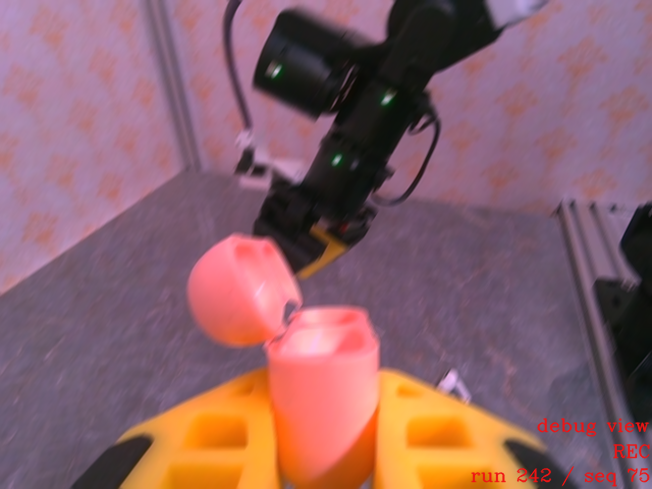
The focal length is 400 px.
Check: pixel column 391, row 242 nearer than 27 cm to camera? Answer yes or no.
No.

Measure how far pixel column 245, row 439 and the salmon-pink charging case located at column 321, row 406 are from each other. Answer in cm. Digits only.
1.5

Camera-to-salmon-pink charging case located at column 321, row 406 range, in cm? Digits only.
6.6

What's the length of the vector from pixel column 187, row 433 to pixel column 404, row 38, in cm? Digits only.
26.3

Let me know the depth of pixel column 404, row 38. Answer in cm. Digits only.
25.6

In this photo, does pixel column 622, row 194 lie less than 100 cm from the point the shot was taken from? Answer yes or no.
Yes.

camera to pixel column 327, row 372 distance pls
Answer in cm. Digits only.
6.5

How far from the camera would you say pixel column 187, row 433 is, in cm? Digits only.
6.4

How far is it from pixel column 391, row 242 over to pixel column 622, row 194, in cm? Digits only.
38.6

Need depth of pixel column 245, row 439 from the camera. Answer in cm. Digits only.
6.8

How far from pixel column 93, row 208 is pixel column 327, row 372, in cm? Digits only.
72.5

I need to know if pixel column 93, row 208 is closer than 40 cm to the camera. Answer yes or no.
No.

